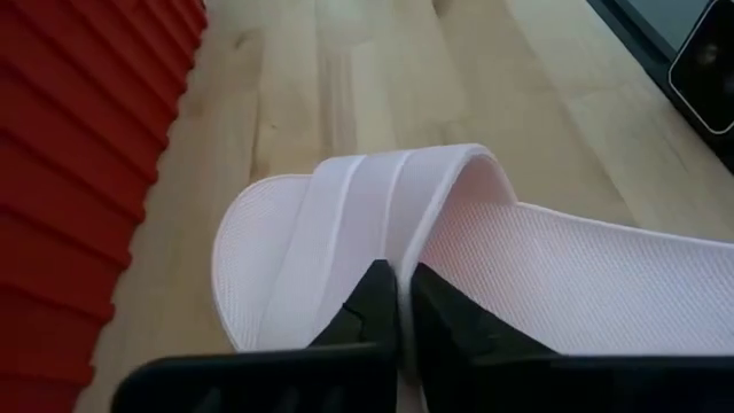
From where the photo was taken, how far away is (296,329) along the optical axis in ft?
0.401

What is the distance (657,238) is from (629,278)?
2.0cm

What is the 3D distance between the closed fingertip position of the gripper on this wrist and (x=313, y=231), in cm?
4.6

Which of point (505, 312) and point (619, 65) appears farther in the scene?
point (619, 65)

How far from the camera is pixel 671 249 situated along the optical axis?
136 millimetres

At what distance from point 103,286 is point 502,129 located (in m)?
0.239

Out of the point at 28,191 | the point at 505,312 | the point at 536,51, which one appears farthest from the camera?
the point at 536,51

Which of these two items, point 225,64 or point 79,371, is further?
point 225,64

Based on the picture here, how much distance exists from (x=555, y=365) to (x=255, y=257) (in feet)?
0.452

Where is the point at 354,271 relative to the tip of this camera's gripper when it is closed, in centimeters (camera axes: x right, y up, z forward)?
(-1.5, -0.1, 1.1)

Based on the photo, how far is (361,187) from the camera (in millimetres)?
134

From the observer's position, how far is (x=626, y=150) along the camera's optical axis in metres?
0.177

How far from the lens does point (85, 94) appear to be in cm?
21.3

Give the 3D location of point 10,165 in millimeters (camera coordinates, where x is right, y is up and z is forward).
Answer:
(-164, 20, 168)

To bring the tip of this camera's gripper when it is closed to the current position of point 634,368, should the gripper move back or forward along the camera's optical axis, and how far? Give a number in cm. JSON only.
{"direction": "back", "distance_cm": 7.5}

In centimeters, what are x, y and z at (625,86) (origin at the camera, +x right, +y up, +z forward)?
(13.7, 6.6, 19.7)

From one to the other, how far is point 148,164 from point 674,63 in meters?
0.310

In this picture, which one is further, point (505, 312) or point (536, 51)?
point (536, 51)

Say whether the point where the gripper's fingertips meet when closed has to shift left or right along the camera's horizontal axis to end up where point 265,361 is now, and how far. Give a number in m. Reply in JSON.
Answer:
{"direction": "left", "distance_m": 0.020}

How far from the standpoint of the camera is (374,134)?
0.741 feet

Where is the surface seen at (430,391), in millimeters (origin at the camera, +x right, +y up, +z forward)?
(13, -40, 82)

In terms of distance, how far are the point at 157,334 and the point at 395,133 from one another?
0.169m

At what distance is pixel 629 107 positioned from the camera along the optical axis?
7.48 inches

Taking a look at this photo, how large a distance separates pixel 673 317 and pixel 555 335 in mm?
39

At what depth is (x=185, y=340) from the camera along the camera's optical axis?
18.4 cm

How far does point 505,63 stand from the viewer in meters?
0.229

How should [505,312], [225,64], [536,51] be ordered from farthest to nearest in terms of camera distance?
[225,64]
[536,51]
[505,312]
